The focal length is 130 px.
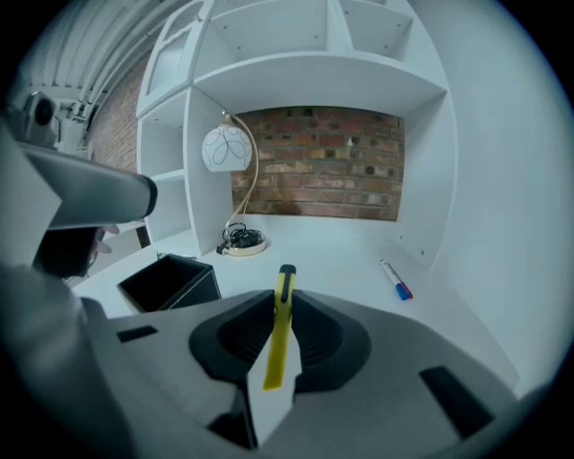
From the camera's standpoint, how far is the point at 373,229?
1.575ft

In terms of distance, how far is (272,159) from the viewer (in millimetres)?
544

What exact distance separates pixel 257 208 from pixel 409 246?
641 millimetres

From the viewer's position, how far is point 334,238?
0.514 m

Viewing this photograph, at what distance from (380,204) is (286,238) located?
438 millimetres

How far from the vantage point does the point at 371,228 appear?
0.481 metres

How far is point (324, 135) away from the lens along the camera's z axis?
18.89 inches

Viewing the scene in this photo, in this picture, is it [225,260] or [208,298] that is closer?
[208,298]

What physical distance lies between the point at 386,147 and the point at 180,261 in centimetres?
73.1

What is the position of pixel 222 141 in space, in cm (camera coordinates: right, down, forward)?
(-14.2, -18.7, 26.1)

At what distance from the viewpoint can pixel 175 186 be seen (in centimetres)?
49.4

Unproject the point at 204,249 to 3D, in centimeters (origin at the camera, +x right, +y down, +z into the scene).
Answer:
(-25.7, 8.1, 38.3)

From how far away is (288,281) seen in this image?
0.403ft

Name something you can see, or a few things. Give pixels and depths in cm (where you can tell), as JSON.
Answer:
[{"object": "open black box", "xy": [177, 292]}, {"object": "globe-shaded lamp", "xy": [227, 149], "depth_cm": 27.0}, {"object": "yellow utility knife", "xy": [280, 331], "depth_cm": 9.6}]

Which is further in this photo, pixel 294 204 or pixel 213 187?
pixel 294 204

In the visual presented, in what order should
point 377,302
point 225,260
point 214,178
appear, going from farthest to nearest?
point 214,178, point 225,260, point 377,302

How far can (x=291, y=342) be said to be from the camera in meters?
0.156

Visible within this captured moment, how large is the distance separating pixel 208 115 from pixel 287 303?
0.529m
